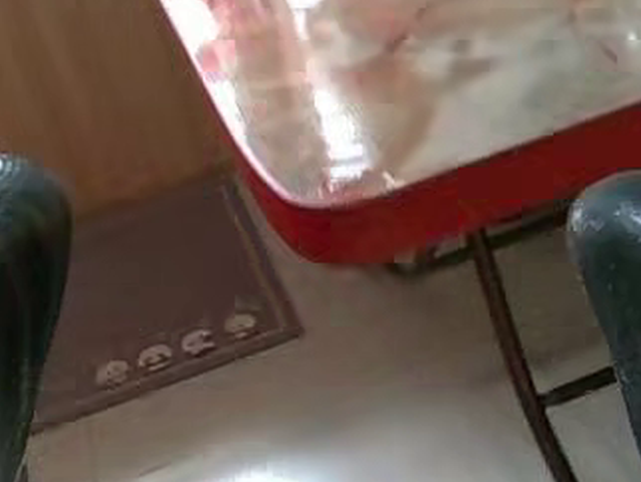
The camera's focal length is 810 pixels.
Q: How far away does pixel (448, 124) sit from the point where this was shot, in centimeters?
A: 21.5 cm
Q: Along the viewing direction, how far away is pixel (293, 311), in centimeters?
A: 120.7 cm
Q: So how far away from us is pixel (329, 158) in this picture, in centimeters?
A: 21.4 cm
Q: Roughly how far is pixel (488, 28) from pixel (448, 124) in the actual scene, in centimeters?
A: 5.5 cm
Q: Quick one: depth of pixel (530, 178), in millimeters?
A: 211 mm
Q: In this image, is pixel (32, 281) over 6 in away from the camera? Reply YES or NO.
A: NO
